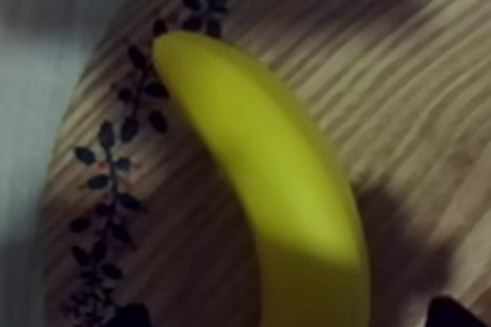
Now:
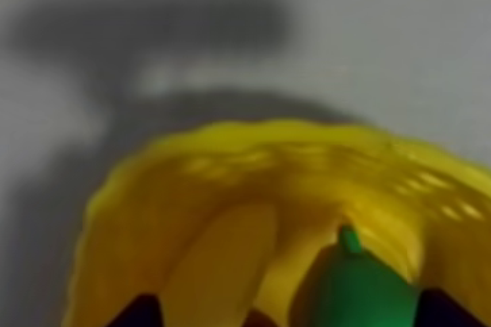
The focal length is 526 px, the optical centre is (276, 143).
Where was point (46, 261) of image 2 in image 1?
out of view
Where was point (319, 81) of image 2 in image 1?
out of view
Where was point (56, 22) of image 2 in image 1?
out of view
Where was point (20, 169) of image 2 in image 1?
out of view
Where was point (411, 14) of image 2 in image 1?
out of view
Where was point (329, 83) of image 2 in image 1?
out of view
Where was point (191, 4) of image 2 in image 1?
out of view
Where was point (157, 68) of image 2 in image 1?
out of view
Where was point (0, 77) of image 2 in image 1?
out of view
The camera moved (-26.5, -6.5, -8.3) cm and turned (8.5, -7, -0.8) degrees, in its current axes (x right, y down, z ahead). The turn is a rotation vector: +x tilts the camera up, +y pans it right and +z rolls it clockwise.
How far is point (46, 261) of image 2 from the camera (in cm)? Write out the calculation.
In image 1: out of view, so can't triangulate
Depth ≈ 30.5 cm
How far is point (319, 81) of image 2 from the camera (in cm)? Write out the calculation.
In image 1: out of view, so can't triangulate
Depth ≈ 29.5 cm
